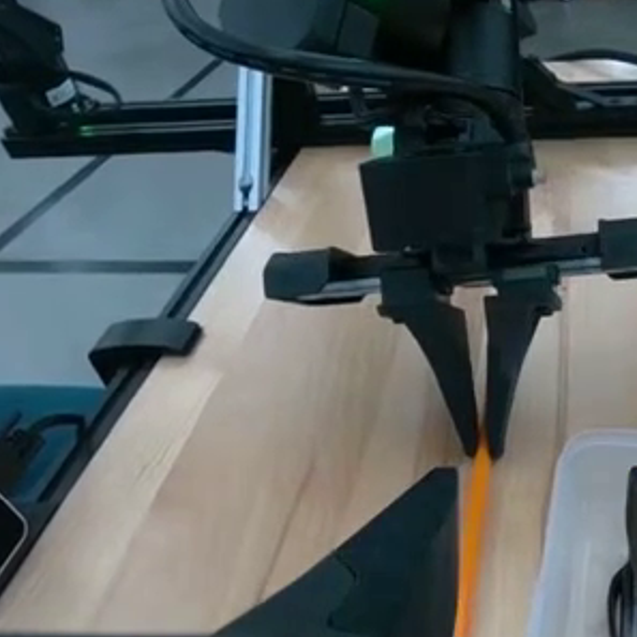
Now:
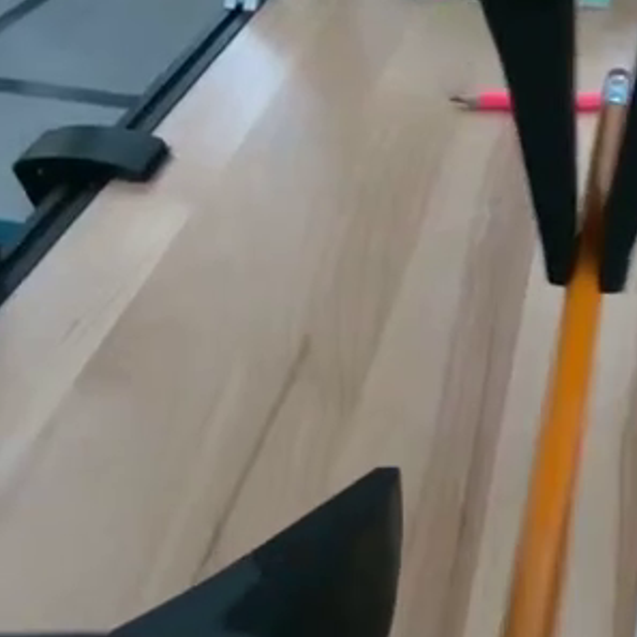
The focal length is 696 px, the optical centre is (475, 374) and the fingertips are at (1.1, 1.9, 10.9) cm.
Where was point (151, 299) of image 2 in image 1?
[197, 444]
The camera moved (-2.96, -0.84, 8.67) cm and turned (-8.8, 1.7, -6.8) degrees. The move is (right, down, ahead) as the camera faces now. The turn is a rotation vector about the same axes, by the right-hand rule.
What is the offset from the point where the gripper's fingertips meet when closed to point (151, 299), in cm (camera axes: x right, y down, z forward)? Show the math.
Match in image 1: (197, 444)
Lens distortion: small
With the camera's turn undone = (197, 444) rotated by (8.8, -1.7, 6.8) degrees = (173, 302)
Shift in x = 173 − 151 = 22 px
Pixels from centre = 173 − 475 = -302 px
Depth = (focal length × move right − pixels from centre × move ahead) / shift = (696 × (-2.96) − (-302) × 8.67) / 22 = (-2060.16 − (-2618.34)) / 22 = 558.18 / 22 = 25.4 cm
Right of the camera = (x − centre x) × depth / focal length = (151 − 475) × 25.4 / 696 = -11.8 cm
Down from the camera = (y − centre y) × depth / focal length = (299 − 374) × 25.4 / 696 = -2.7 cm
Offset = (right, down, depth) − fingertips = (-11.8, -2.7, 25.4) − (1.1, 1.9, 10.9) = (-12.9, -4.6, 14.5) cm
Between the fingers? no
